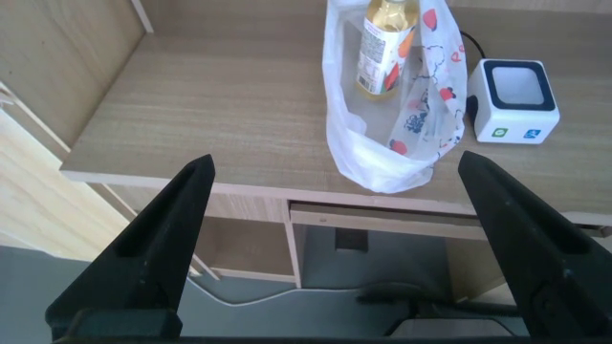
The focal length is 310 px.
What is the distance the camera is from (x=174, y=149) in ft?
1.493

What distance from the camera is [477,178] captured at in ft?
0.384

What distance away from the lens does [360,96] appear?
51.1 cm

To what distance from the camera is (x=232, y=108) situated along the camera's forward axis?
0.501m

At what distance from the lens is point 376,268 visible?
106.4 centimetres

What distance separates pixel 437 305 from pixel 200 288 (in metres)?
0.763

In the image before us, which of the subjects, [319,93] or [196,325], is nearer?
[319,93]

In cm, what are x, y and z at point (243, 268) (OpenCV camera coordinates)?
(-19.1, 26.8, 95.5)

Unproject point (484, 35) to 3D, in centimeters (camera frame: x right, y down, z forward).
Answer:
(34.4, -27.9, 61.0)

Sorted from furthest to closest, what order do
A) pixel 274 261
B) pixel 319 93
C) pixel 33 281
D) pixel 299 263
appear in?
pixel 33 281 → pixel 274 261 → pixel 299 263 → pixel 319 93

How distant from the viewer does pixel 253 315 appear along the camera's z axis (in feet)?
3.241

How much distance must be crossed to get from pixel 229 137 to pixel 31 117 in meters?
0.259

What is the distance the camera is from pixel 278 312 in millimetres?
992

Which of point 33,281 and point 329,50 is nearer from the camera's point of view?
point 329,50

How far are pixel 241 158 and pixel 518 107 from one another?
38.6 cm

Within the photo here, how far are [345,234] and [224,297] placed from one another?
0.456 m

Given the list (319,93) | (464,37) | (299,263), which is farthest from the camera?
(299,263)

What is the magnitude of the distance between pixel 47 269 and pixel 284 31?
1.171 meters

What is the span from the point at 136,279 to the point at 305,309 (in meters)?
1.000

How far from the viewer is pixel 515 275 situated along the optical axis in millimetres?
95

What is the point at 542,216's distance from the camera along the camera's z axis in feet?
0.304

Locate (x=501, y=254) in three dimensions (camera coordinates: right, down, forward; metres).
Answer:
(0.063, 0.024, 0.102)
